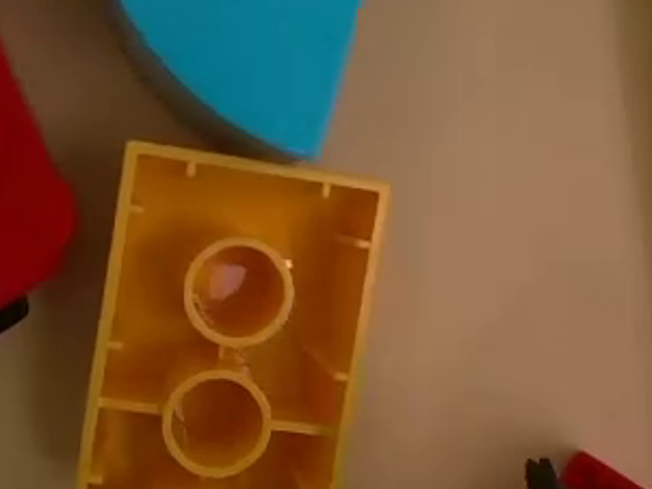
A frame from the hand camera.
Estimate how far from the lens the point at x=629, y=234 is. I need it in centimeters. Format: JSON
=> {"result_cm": 14.0}
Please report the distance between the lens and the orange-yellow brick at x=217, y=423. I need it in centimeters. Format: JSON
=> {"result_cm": 10.9}
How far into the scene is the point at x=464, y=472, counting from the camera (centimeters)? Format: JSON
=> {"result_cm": 13.7}
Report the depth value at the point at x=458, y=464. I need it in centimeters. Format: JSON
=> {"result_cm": 13.7}
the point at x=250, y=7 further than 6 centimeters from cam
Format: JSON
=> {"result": true}
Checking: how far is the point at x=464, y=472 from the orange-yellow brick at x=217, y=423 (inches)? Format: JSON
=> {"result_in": 1.8}
